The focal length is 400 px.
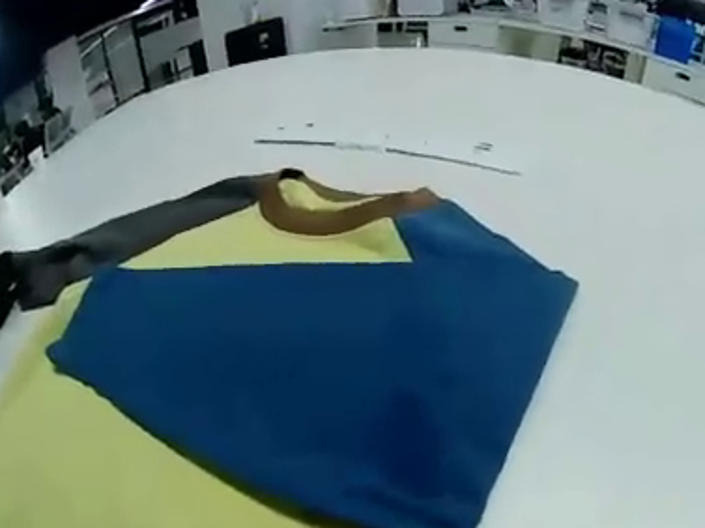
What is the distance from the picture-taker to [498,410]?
12.7 centimetres

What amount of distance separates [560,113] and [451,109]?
0.130 meters

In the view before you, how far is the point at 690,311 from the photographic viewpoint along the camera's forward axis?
0.154 metres

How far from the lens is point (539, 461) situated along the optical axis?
115 mm

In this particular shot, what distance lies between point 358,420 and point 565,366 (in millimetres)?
90

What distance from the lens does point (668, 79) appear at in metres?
1.312

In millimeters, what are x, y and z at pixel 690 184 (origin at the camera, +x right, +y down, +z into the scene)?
(300, -100, 266)

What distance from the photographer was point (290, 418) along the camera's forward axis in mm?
142

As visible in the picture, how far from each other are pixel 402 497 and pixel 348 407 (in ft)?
0.134

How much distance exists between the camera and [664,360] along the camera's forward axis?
0.135 metres

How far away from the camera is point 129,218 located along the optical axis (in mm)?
350

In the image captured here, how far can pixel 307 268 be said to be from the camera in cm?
21.7

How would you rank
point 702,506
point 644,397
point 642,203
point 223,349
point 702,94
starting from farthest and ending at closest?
1. point 702,94
2. point 642,203
3. point 223,349
4. point 644,397
5. point 702,506

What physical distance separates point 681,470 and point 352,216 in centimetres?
22.0

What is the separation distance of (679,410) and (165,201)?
0.424 m

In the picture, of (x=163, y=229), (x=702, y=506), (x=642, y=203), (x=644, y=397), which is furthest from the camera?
(x=163, y=229)

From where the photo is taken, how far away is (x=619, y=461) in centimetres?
10.6

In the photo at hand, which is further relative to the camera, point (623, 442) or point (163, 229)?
point (163, 229)

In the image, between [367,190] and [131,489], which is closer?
[131,489]

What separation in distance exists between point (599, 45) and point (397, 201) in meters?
4.802

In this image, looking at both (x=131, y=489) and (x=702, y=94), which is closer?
(x=131, y=489)

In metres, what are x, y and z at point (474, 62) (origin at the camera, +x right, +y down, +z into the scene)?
(0.198, -0.399, 0.666)

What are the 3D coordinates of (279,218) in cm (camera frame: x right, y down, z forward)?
(-5.0, -3.2, 26.6)
